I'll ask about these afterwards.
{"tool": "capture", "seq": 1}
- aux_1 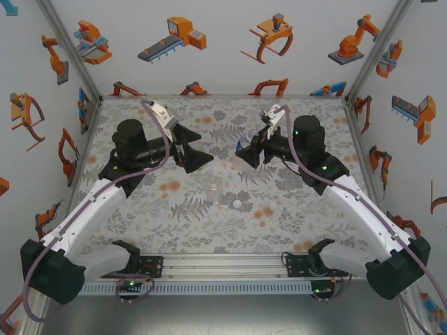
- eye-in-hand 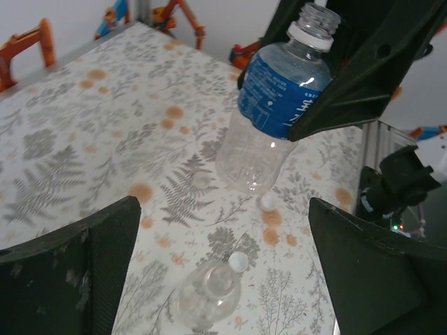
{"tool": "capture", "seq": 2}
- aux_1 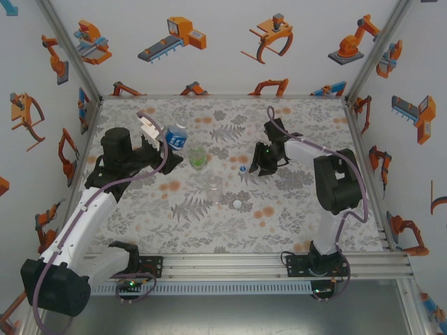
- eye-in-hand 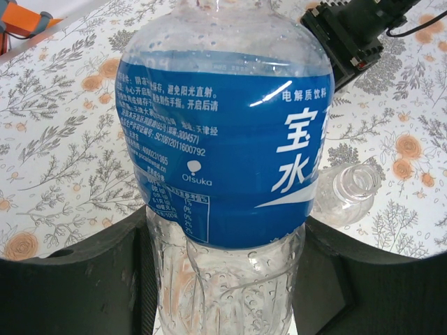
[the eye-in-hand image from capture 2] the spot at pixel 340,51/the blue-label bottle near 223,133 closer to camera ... blue-label bottle near 223,133
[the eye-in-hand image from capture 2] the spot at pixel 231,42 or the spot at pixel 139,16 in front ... spot at pixel 231,42
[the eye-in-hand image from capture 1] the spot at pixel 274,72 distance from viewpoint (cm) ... 18.6
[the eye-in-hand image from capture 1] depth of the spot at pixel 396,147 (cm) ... 71.5
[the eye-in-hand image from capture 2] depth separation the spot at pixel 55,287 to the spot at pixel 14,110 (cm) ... 35.9
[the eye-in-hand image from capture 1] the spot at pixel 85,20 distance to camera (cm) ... 67.0
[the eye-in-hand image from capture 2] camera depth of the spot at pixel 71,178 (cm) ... 37.8
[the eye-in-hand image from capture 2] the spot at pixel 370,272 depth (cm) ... 5.1
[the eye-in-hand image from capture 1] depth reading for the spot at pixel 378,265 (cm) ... 7.8
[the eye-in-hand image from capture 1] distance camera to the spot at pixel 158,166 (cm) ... 51.3
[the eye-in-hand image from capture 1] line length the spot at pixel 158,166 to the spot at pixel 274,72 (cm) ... 36.6
